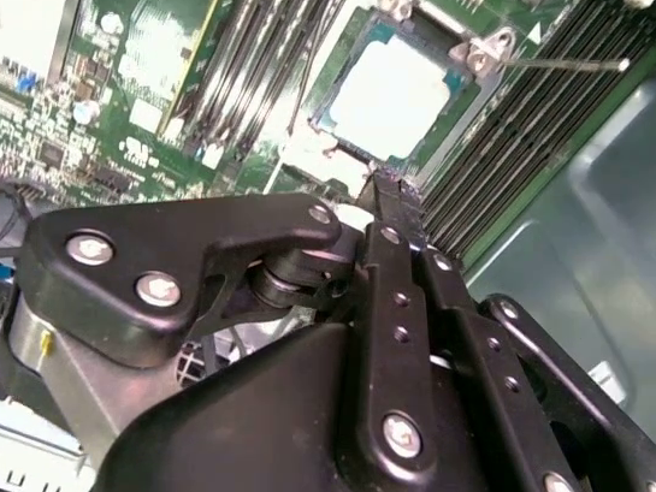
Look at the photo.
> What is the distance between the camera and the cpu near 394,98? (in mm)
about 208 mm
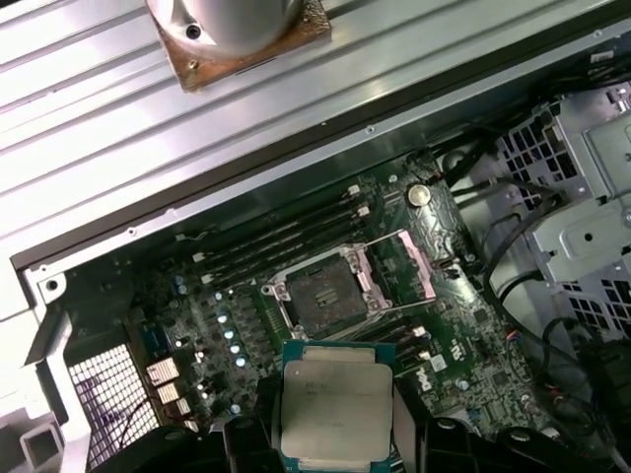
> What is the distance between the camera and the spot at 444,170? (in mm)
about 376 mm
